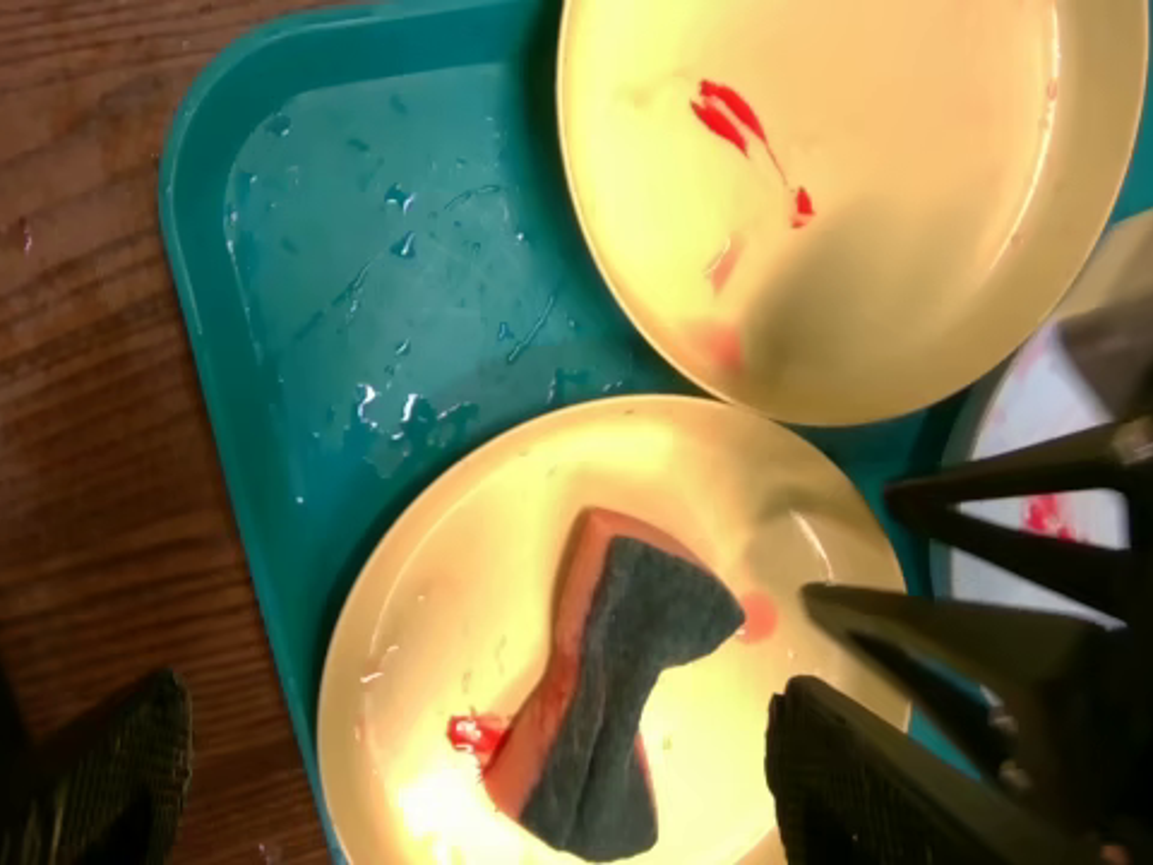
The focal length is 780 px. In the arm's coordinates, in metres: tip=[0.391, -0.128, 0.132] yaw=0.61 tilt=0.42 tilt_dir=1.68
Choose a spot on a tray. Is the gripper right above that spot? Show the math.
Tray: pixel (402, 315)
Where the gripper would land: (382, 507)
Error right in the picture ≈ 0.006 m
Error up in the picture ≈ 0.056 m
Picture right, in the arm's axes = (cos(yaw), sin(yaw)) = (cos(0.61), sin(0.61)) = (0.820, 0.573)
Picture up, in the arm's axes = (-sin(yaw), cos(yaw)) = (-0.573, 0.820)
Move = error right × picture right + error up × picture up = 0.006 × (0.820, 0.573) + 0.056 × (-0.573, 0.820) = (-0.027, 0.049) m
Goal = tip + move = (0.391, -0.128) + (-0.027, 0.049) = (0.364, -0.079) m
Length of the move = √((-0.027)² + 0.049²) = 0.056 m
Lined up (within 0.02 m)? 0.056 ≥ 0.02, so no
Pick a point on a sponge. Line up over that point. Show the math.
Sponge: pixel (649, 611)
Where the gripper would land: (382, 507)
Error right in the picture ≈ 0.070 m
Error up in the picture ≈ -0.026 m
Picture right, in the arm's axes = (cos(yaw), sin(yaw)) = (cos(0.61), sin(0.61)) = (0.820, 0.573)
Picture up, in the arm's axes = (-sin(yaw), cos(yaw)) = (-0.573, 0.820)
Move = error right × picture right + error up × picture up = 0.070 × (0.820, 0.573) + (-0.026) × (-0.573, 0.820) = (0.072, 0.019) m
Goal = tip + move = (0.391, -0.128) + (0.072, 0.019) = (0.463, -0.109) m
Length of the move = √(0.072² + 0.019²) = 0.074 m
Lined up already (within 0.02 m)? 0.074 ≥ 0.02, so no
